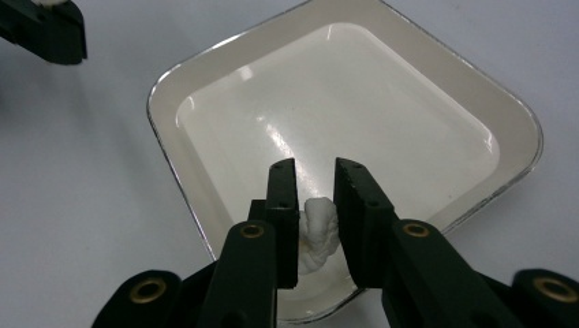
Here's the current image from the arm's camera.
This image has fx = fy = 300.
Input: Compute the depth of the point at (153,94) in camera coordinates. I need it in inches. Leave out the unit.
Output: 6.3
Input: Depth ordering question: the point at (447,82) in front of the point at (224,19) relative to the camera?
Output: yes
Input: How much further away from here is the point at (549,36) than the point at (531,152) in inches? Leave out the unit.
Output: 2.1
Input: Camera distance of the point at (499,89) in inches? Leave out the unit.
Output: 5.4
Input: Give me the depth of the point at (253,242). I need it in inches. Leave out the unit.
Output: 2.5
Input: For the log: distance between the point at (549,36) and the point at (253,242) in inches? Leave out the unit.
Output: 8.4
